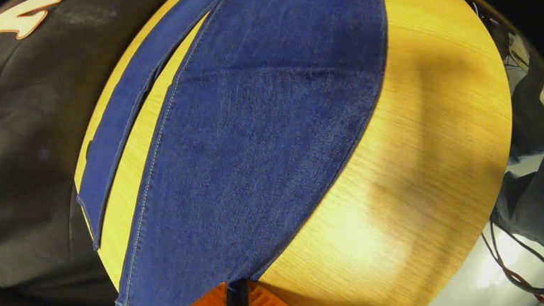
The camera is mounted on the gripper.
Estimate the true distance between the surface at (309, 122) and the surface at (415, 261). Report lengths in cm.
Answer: 10 cm
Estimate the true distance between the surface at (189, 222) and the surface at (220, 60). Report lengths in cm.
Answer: 16 cm
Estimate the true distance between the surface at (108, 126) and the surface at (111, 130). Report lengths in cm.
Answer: 3 cm
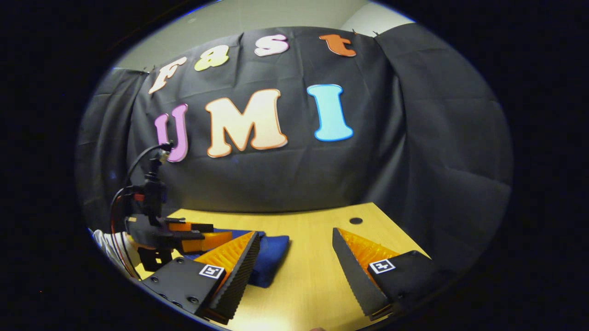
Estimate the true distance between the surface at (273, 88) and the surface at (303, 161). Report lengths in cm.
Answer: 41 cm
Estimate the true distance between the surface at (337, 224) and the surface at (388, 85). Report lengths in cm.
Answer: 87 cm
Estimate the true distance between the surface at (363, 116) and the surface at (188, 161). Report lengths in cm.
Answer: 88 cm
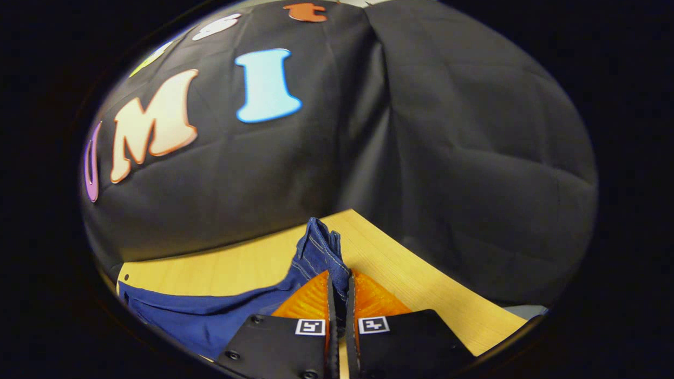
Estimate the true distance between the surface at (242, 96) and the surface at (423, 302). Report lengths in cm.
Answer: 63 cm
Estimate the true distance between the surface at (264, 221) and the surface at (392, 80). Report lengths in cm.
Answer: 74 cm
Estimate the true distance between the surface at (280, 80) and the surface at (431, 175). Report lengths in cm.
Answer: 60 cm
